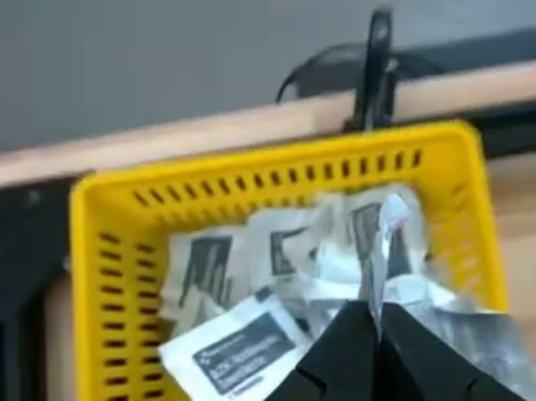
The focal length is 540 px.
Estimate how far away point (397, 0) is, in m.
1.212
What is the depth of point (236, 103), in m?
1.184
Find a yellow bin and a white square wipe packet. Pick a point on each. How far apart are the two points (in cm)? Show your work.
Yellow bin: pixel (140, 204), depth: about 21.7 cm
White square wipe packet: pixel (231, 358), depth: about 20.0 cm
Difference in the image plane: about 7.1 cm
Depth difference = 21.7 - 20.0 = 1.7 cm
Straight-line distance = sqrt(difference in the image plane^2 + depth difference^2) = sqrt(7.1^2 + 1.7^2) = 7.3 cm
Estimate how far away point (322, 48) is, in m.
1.199
